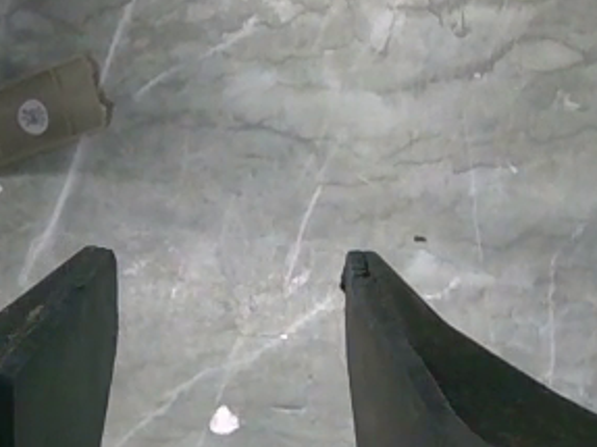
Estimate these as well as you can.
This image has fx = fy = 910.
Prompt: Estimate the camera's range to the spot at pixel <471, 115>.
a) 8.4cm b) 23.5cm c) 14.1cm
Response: b

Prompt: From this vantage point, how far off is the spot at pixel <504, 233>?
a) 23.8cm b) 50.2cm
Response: a

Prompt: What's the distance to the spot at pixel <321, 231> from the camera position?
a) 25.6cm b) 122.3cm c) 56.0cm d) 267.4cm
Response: a

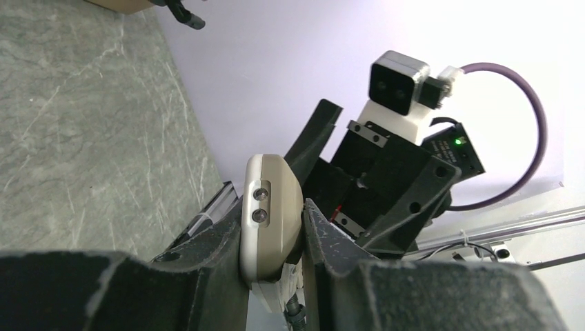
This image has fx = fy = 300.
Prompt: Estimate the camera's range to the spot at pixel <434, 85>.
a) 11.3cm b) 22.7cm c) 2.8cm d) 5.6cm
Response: b

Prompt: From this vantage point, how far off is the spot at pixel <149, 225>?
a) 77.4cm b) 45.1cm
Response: b

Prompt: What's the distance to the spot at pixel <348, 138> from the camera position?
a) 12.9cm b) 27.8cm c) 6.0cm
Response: b

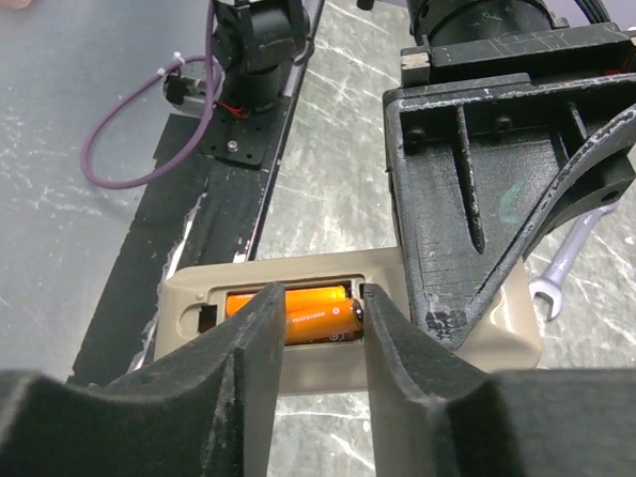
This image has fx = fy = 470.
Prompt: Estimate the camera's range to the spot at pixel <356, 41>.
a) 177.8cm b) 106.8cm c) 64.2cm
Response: c

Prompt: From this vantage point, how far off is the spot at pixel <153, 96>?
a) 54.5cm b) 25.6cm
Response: a

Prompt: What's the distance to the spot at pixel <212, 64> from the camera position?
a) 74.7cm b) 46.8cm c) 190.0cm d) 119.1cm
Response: b

